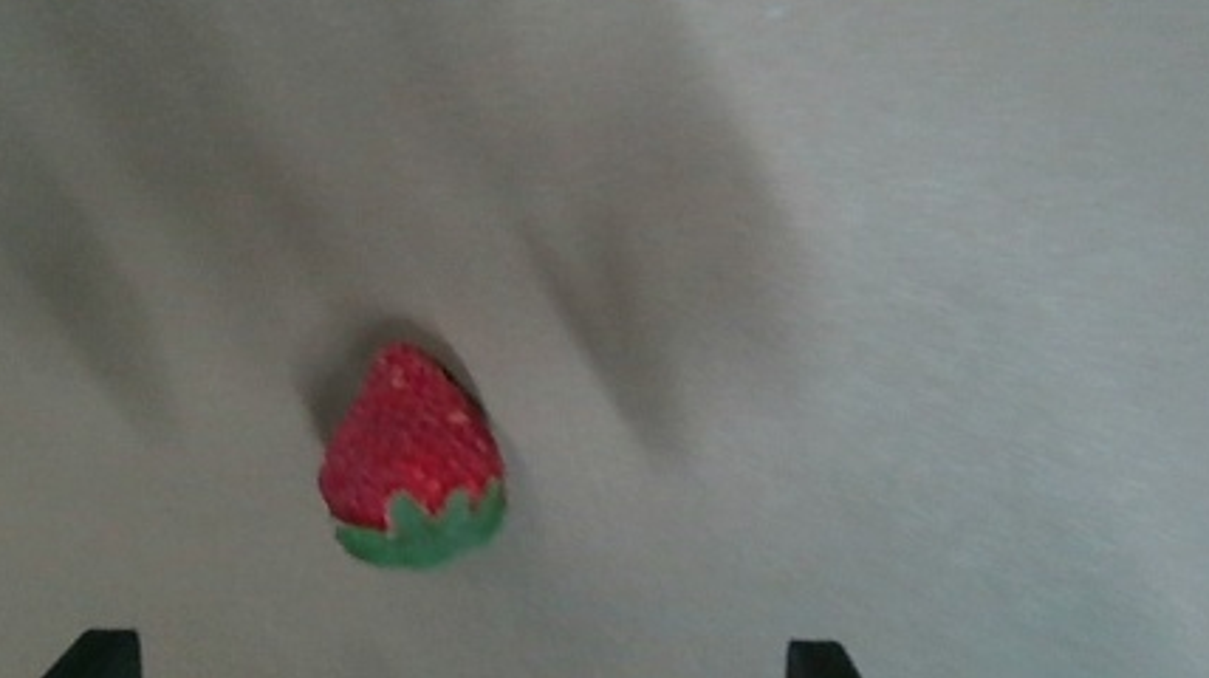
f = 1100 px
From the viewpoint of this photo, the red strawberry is 18.8 centimeters away.
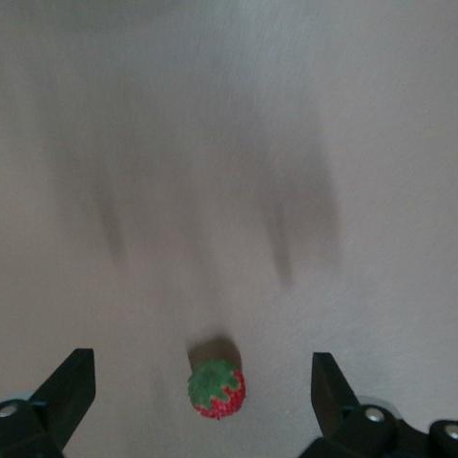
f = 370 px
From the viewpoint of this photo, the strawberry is 20.5 centimeters away.
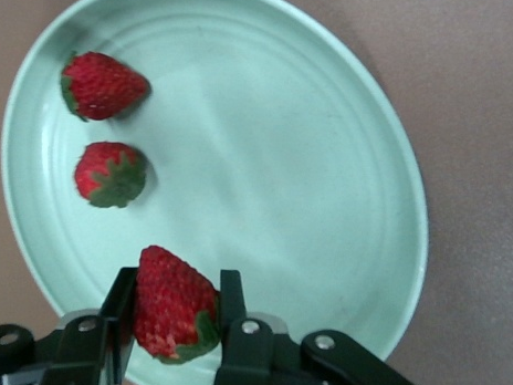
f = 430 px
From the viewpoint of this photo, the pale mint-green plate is 18.5 centimeters away.
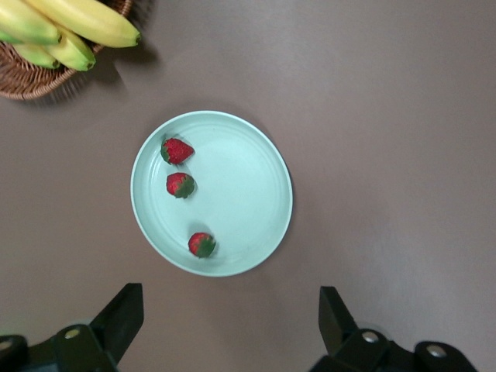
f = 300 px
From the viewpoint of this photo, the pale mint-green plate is 37.3 centimeters away.
